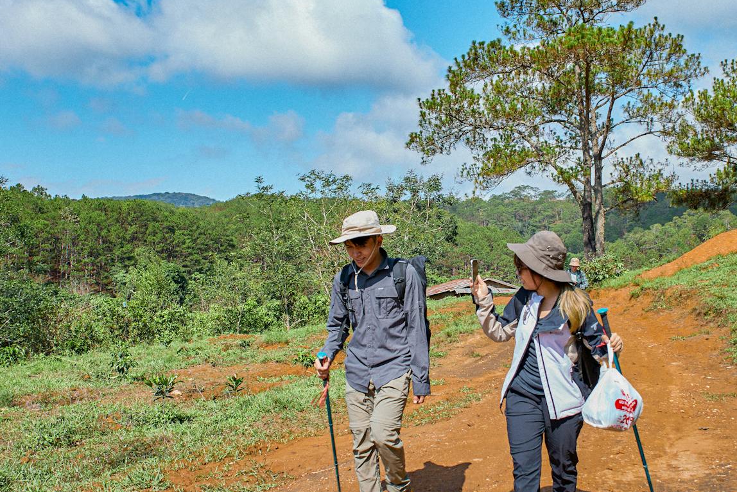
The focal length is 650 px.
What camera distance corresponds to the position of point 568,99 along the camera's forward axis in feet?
75.6

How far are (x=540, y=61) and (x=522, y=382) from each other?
1988 centimetres

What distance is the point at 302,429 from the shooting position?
781cm

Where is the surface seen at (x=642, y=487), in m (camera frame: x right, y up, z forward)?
(1.95, -1.72, 4.41)

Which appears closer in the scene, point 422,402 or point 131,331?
point 422,402

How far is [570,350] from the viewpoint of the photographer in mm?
3437

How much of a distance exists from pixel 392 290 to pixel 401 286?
2.8 inches

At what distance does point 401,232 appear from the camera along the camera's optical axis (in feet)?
103

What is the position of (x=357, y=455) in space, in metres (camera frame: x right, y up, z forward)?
(-0.06, -1.33, 4.13)

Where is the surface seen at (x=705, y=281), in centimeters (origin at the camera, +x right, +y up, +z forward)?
(838, -87, 1534)

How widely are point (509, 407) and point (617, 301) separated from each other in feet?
50.6

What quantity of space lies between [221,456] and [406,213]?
30368mm

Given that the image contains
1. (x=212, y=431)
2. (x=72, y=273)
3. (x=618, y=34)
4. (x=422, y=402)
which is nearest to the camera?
(x=422, y=402)

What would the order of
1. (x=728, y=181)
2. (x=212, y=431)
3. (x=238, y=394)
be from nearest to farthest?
(x=212, y=431) → (x=238, y=394) → (x=728, y=181)

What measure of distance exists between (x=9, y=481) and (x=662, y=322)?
11865 mm

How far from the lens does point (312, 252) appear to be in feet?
101

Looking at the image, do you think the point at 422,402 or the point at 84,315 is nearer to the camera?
the point at 422,402

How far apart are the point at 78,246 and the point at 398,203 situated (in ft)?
143

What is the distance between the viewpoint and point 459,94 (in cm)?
2342

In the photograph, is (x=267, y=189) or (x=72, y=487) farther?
(x=267, y=189)

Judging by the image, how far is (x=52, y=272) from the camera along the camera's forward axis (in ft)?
211

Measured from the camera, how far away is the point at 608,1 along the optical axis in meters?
22.1

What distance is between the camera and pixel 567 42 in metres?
20.3
